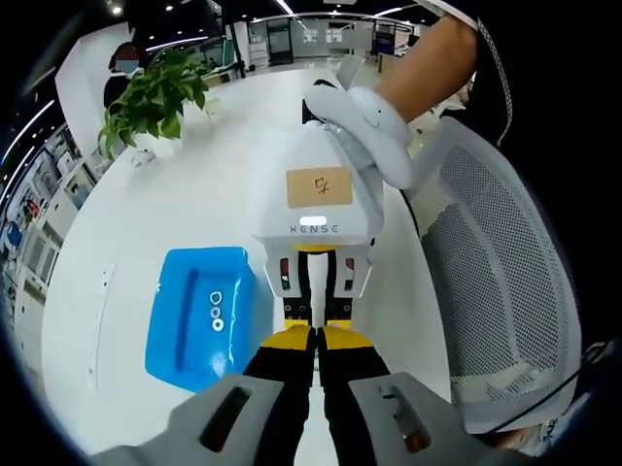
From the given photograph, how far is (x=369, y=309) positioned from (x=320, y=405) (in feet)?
0.419

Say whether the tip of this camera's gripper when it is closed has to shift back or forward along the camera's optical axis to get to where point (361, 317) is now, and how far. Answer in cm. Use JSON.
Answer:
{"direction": "forward", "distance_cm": 10.5}

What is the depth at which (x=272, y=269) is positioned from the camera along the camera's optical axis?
0.520 ft

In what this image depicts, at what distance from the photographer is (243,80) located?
117.8 centimetres

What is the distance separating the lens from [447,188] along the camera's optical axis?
289 millimetres

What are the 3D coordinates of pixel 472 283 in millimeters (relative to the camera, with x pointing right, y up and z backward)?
(217, -69, -215)

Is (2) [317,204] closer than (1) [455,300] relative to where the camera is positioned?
Yes

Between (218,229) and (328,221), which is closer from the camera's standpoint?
(328,221)

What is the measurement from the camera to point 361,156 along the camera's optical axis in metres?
0.080

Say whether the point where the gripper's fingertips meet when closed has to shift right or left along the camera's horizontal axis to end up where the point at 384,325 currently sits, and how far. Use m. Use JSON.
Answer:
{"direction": "right", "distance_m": 0.077}

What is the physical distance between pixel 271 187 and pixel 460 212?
12.13 inches

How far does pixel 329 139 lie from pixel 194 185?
16.21 inches

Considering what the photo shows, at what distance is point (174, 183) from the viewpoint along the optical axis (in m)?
0.399

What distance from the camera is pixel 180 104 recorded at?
1.299ft

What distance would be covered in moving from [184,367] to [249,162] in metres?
0.403

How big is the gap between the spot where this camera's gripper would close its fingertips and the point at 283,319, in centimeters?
12.3

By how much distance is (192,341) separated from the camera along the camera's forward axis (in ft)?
0.659

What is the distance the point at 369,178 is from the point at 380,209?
0.054ft

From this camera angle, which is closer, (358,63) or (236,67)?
(358,63)

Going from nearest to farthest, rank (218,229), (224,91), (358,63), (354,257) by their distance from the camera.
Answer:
(354,257) < (218,229) < (358,63) < (224,91)

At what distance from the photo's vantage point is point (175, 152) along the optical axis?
502mm

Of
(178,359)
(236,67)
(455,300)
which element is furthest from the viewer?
(236,67)

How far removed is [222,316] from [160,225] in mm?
244

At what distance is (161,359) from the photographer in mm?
158

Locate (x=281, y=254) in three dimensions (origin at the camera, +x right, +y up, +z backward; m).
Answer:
(-0.026, -0.016, -0.156)

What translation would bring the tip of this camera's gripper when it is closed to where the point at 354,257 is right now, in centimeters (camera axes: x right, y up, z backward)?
(2.6, 4.1, -3.6)

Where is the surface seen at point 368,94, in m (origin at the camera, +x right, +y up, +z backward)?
(0.022, 0.056, -0.067)
